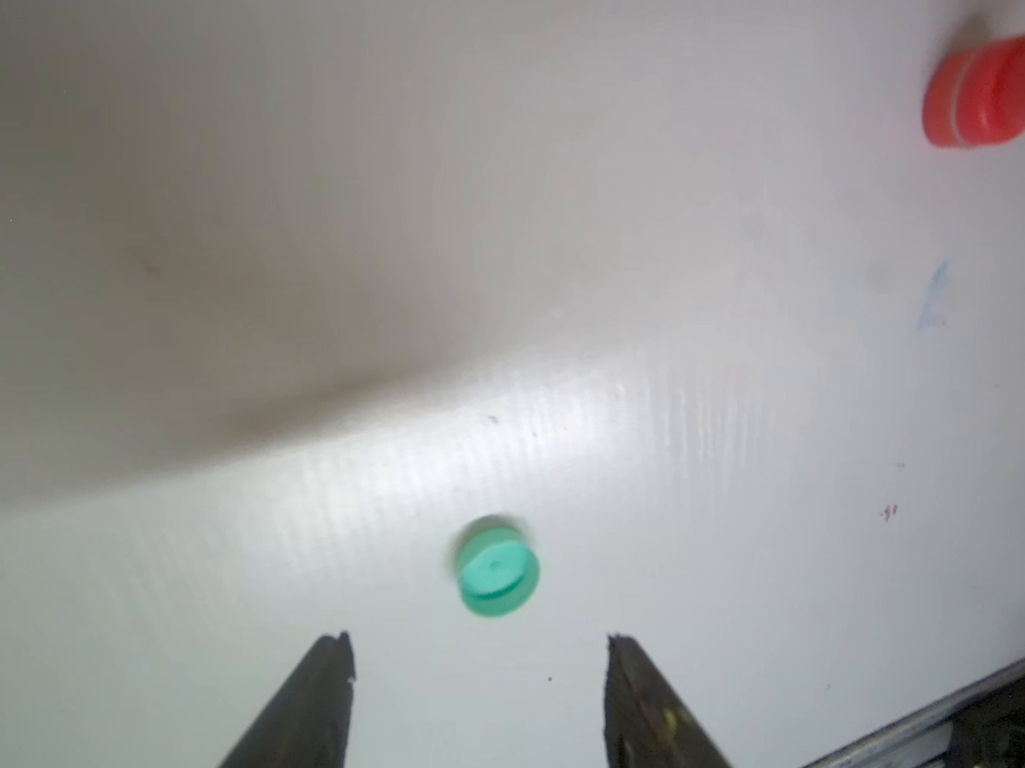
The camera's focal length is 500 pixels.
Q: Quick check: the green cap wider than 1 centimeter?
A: yes
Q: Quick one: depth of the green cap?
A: about 15.6 centimeters
